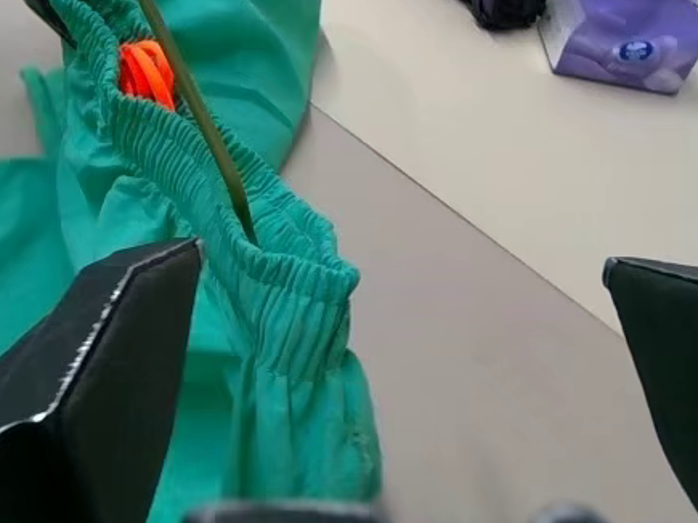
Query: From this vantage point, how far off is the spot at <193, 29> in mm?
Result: 390
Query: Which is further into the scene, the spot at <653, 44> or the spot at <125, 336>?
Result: spot at <653, 44>
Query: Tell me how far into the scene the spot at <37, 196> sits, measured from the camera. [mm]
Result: 352
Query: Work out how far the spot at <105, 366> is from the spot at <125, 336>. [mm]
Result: 5
